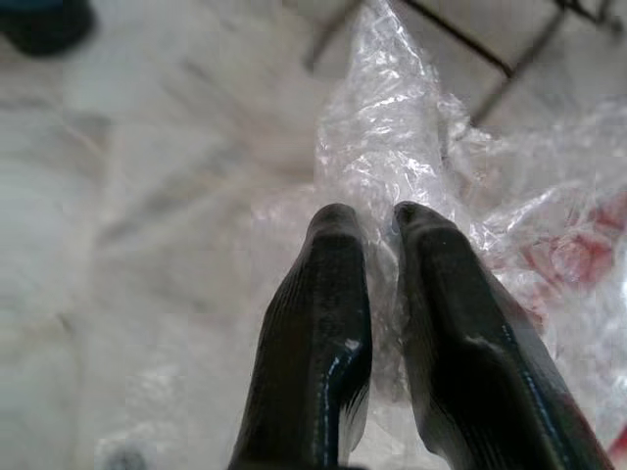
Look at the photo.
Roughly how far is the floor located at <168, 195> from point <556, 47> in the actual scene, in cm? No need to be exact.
99 centimetres
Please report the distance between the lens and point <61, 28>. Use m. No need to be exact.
0.94 metres
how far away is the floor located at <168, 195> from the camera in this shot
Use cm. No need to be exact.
86 centimetres
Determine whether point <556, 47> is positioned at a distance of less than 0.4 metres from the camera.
no
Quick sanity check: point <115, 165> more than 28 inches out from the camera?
yes
